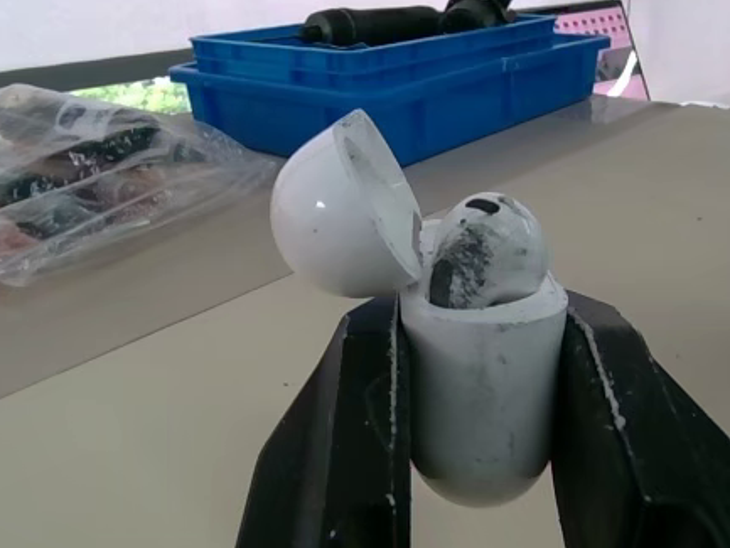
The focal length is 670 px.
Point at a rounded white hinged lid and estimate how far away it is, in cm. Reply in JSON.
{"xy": [343, 203], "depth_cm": 7.1}
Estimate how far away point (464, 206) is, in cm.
8.2
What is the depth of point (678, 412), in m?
0.066
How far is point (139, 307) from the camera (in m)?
0.291
